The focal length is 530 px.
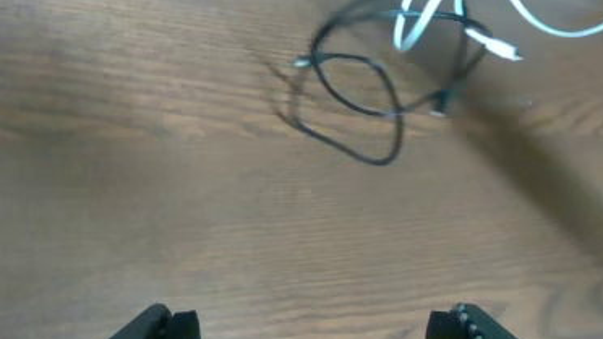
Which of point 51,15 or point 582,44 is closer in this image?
point 51,15

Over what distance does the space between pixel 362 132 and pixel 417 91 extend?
10.0cm

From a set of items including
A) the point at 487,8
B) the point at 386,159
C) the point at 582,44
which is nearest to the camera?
the point at 386,159

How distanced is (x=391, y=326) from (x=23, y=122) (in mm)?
328

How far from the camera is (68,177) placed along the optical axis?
37.9 centimetres

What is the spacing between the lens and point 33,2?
1.361 feet

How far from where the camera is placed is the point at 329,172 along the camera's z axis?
0.478 meters

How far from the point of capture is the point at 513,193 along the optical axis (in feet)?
1.877

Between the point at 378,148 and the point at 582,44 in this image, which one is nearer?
the point at 378,148

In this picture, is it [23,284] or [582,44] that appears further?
[582,44]

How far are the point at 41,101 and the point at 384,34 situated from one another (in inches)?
13.96

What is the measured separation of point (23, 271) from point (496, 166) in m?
0.464

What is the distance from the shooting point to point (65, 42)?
1.359ft

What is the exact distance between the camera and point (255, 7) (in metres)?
0.510

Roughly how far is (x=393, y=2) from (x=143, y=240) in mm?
397

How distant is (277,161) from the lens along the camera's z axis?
45.9cm

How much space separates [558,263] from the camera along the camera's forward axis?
562mm

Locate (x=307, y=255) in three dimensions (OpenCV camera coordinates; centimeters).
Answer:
(0.5, 7.0, 43.8)

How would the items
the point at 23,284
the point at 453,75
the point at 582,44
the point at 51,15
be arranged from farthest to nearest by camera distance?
the point at 582,44 > the point at 453,75 > the point at 51,15 > the point at 23,284

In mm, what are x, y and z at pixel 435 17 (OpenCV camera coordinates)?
(162, -185, 628)

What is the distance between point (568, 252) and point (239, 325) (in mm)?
387

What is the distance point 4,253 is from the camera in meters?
0.344

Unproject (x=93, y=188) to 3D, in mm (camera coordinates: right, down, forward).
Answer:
(-149, 14, 383)
